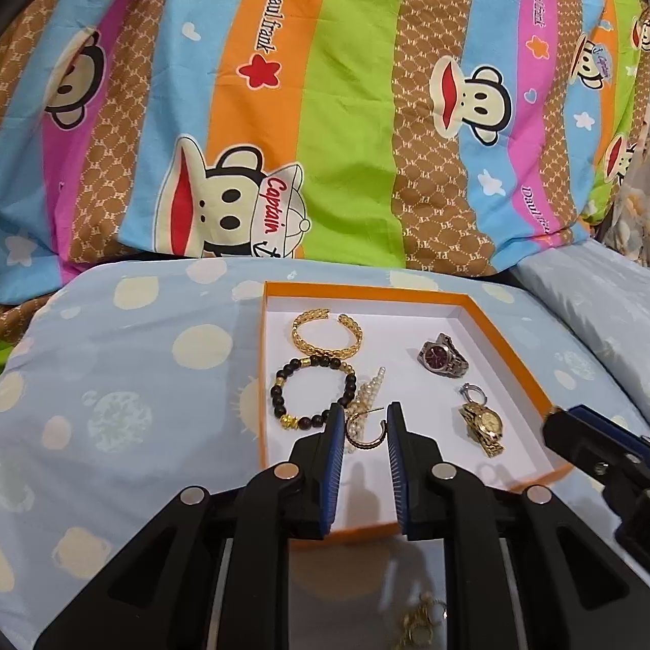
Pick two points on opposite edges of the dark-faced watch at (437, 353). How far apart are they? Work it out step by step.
Actual size ≈ 3.9 cm
Opposite edges: (428, 341), (454, 377)
Apparent size = √((454 − 428)² + (377 − 341)²) = 44 px
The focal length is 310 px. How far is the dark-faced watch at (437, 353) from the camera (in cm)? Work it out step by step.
Depth = focal length × actual size ÷ apparent size = 310 × 3.9 ÷ 44 = 27.5 cm
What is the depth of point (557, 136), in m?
0.571
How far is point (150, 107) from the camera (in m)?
0.280
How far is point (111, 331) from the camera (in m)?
0.207
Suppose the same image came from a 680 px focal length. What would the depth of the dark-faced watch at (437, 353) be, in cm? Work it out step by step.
Depth = focal length × actual size ÷ apparent size = 680 × 3.9 ÷ 44 = 60.3 cm
